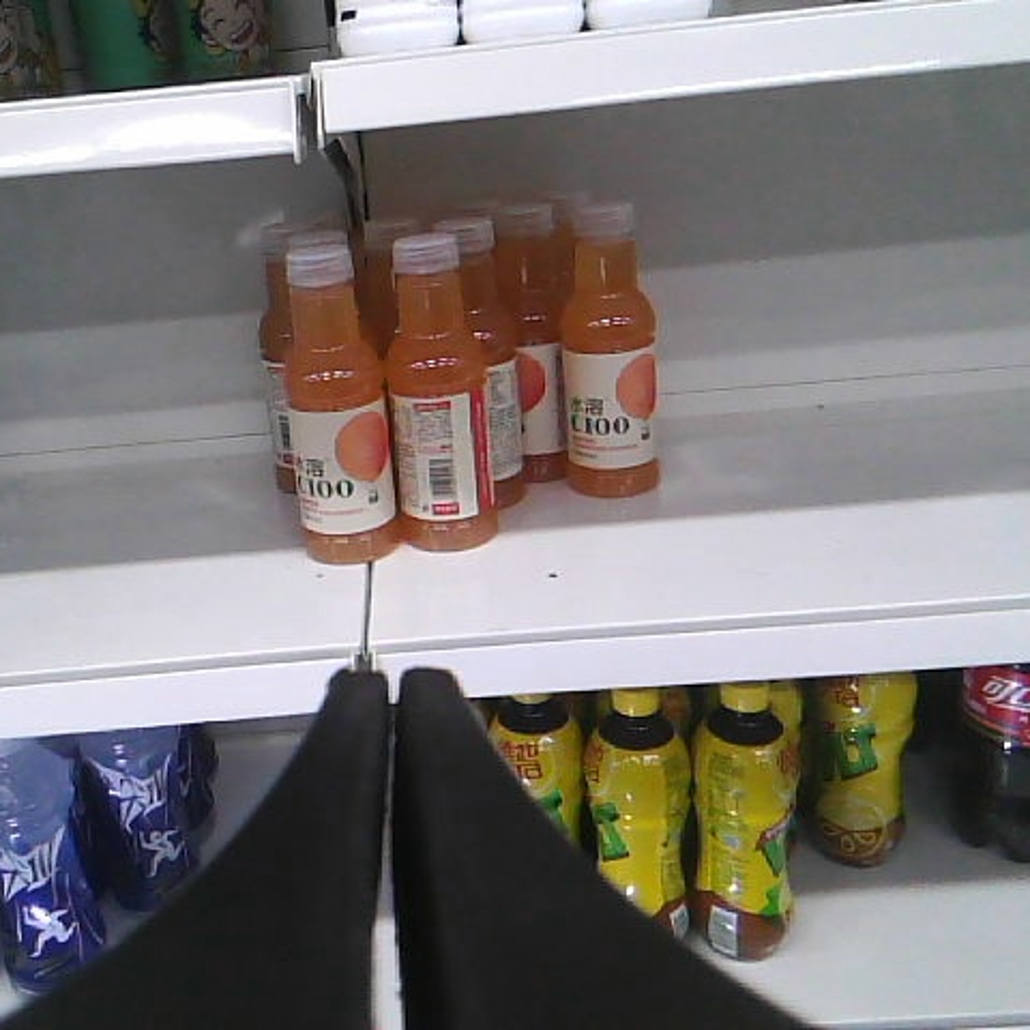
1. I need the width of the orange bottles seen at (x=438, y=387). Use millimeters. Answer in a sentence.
The true width of the orange bottles seen at (x=438, y=387) is 58mm.
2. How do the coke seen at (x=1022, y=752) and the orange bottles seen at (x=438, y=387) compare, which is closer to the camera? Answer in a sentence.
From the camera's viewpoint, the closer of the coke seen at (x=1022, y=752) and the orange bottles seen at (x=438, y=387) is the orange bottles.
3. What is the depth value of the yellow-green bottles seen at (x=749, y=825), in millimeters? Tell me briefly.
The yellow-green bottles seen at (x=749, y=825) sits 685mm from the camera.
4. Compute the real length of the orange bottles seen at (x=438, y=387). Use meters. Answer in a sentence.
Based on the photo, the length of the orange bottles seen at (x=438, y=387) is estimated at 0.200m.
